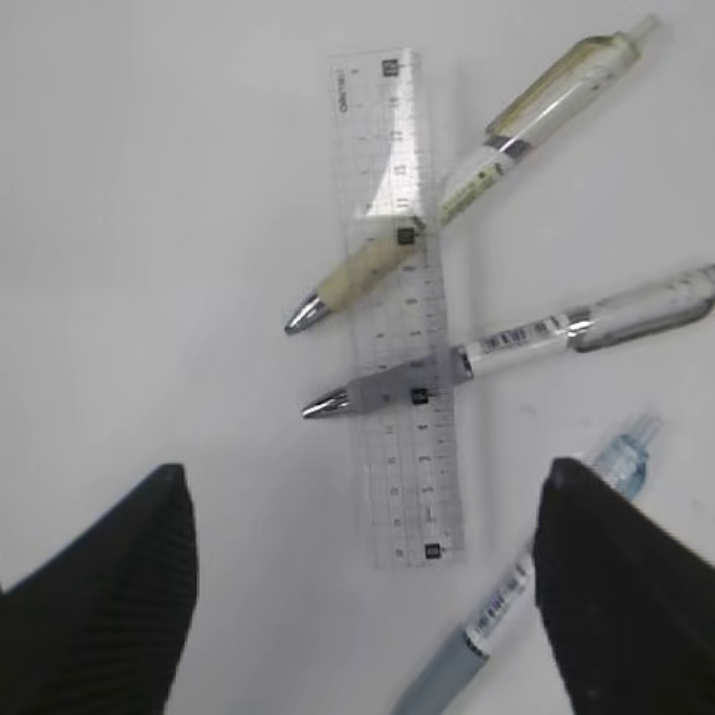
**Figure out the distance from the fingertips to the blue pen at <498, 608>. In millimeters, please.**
138

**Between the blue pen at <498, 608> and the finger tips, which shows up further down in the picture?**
the blue pen at <498, 608>

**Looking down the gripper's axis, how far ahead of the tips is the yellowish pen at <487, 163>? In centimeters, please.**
12.1

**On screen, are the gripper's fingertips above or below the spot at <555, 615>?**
above

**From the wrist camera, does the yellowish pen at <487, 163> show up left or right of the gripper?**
right

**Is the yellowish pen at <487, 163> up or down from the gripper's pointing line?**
up

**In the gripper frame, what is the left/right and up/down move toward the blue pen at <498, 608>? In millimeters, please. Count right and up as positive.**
[45, -106]

